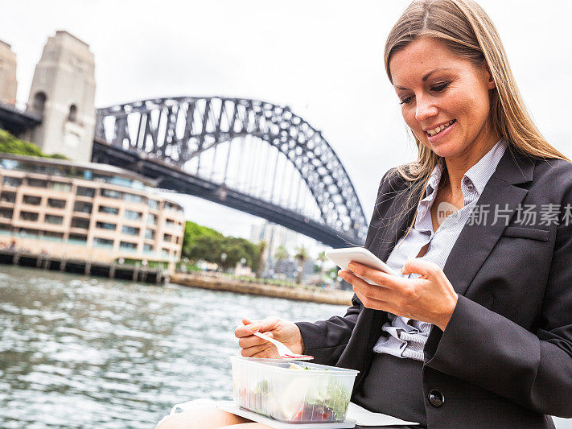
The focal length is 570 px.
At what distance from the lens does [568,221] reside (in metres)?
1.14

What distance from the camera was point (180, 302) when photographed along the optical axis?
77.9 feet

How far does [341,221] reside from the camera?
57.5 metres

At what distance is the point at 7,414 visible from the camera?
561cm

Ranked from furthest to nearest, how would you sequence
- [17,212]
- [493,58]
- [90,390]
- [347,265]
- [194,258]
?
1. [194,258]
2. [17,212]
3. [90,390]
4. [493,58]
5. [347,265]

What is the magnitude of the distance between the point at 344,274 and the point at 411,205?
55cm

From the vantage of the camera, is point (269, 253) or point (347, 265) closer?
point (347, 265)

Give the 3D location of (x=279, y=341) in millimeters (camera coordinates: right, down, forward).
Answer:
(-16, 325, 1459)

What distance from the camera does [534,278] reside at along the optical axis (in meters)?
1.12

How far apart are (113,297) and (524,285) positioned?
71.5 ft

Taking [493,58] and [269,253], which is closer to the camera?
[493,58]

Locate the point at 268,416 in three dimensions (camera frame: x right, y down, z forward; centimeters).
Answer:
(-3, 40, 112)

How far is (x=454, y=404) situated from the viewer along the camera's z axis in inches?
43.6

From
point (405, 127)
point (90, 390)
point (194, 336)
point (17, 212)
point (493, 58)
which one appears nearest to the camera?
point (493, 58)

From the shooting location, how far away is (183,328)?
14920 millimetres

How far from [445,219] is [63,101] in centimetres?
4206

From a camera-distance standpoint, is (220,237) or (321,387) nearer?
(321,387)

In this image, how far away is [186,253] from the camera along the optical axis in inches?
2028

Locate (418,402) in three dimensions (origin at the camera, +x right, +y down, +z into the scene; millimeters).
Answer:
(282, 398, 1206)

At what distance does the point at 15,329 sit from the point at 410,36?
11.4 meters

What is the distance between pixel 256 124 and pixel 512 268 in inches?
2066

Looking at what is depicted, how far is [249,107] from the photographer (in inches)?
2071

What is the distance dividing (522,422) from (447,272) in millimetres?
321
